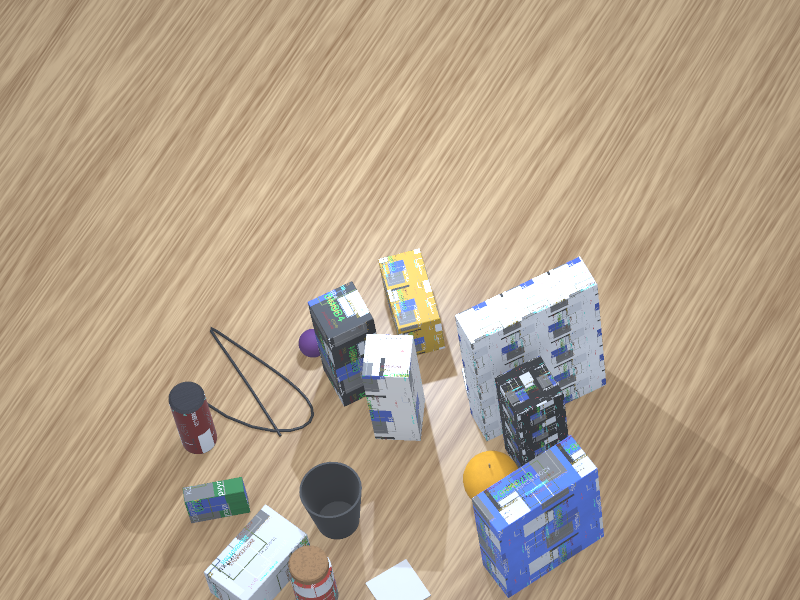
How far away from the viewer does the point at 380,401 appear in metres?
4.784

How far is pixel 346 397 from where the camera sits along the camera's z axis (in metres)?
4.900

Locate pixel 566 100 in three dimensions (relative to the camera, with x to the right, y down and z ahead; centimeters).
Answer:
(25.7, -30.8, 515.2)

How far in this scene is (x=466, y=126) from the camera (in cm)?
514.6

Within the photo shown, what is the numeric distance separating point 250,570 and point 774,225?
95.9 cm

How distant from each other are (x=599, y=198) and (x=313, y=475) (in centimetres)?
65.3

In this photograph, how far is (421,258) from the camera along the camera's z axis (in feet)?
16.175

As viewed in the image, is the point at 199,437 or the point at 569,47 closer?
the point at 199,437

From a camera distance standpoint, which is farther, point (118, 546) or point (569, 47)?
point (569, 47)

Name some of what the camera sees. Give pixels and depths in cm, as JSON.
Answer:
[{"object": "cup", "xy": [332, 498], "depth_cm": 483.2}]

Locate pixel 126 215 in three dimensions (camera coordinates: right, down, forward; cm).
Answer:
(-41.9, -13.0, 512.4)

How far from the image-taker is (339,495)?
4827mm

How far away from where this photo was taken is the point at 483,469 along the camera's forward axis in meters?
4.762

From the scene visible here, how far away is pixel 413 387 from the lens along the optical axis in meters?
4.772

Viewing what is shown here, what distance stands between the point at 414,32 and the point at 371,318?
0.664 metres

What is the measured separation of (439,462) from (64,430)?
56.2 cm

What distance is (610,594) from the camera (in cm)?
472.8
